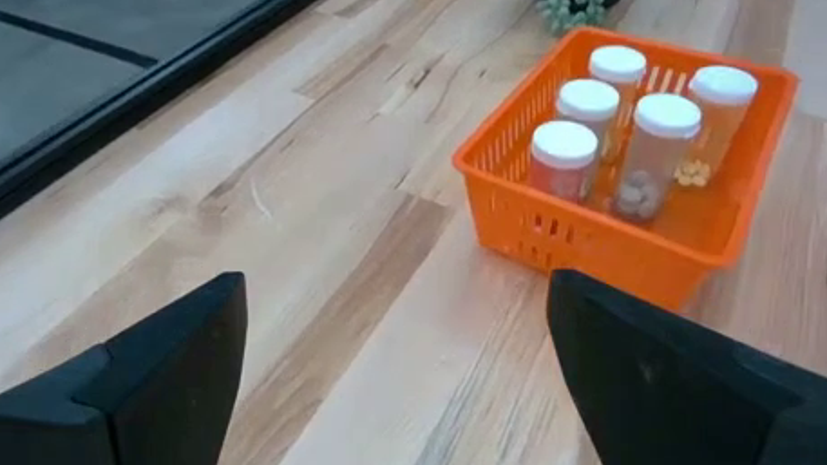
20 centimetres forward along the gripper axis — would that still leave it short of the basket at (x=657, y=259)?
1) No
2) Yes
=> 1
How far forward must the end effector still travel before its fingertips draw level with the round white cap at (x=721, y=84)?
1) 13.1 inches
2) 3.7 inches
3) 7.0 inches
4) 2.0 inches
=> 3
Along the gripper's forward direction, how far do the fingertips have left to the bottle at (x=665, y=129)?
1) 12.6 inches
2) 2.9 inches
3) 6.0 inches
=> 3
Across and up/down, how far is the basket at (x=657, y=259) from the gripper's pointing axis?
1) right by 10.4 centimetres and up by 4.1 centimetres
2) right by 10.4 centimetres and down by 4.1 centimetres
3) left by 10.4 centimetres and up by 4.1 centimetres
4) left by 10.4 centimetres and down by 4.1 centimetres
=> 2
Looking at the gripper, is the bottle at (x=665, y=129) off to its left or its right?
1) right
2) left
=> 1
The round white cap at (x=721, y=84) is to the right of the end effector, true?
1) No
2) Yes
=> 2
